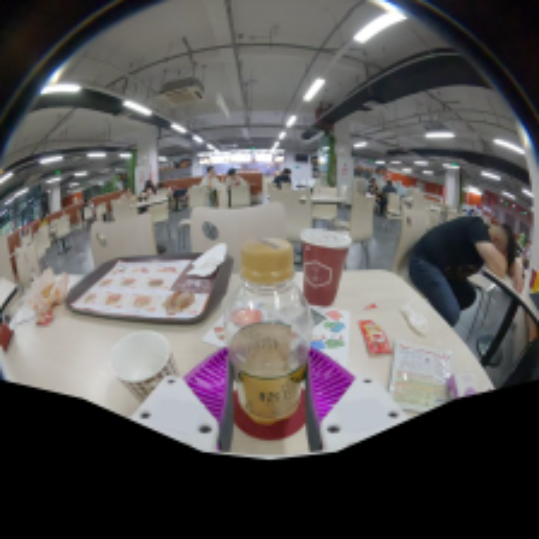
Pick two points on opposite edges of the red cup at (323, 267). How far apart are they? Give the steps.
Actual size ≈ 6.5 cm
Edges: (304, 267), (342, 267)
Size in pixels = 342 - 304 = 38 px
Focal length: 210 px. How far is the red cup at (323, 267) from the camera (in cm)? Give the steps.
Distance from the camera = focal length * actual size / size in pixels = 210 * 6.5 / 38 = 35.9 cm
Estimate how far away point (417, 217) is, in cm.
105.9
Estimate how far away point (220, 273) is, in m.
0.43
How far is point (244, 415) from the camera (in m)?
0.18
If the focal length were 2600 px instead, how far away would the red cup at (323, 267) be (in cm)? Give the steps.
Distance from the camera = focal length * actual size / size in pixels = 2600 * 6.5 / 38 = 444.7 cm
